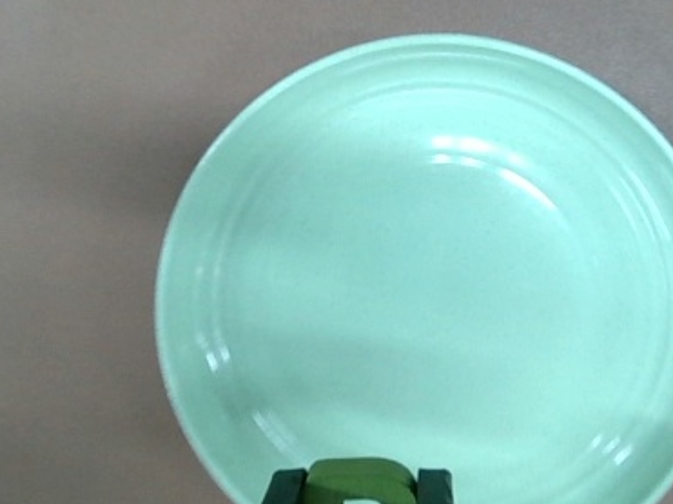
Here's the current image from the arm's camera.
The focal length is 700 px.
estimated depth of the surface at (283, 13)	10.0 in
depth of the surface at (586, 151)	9.1 in
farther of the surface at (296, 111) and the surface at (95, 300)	The surface at (95, 300)
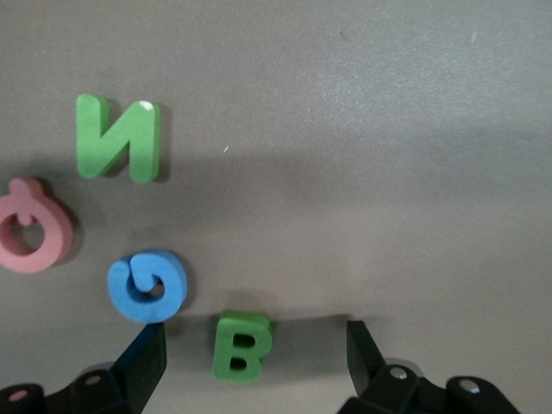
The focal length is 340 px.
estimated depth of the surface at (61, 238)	5.2 in
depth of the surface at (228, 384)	6.2 in
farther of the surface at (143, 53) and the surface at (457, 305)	The surface at (457, 305)
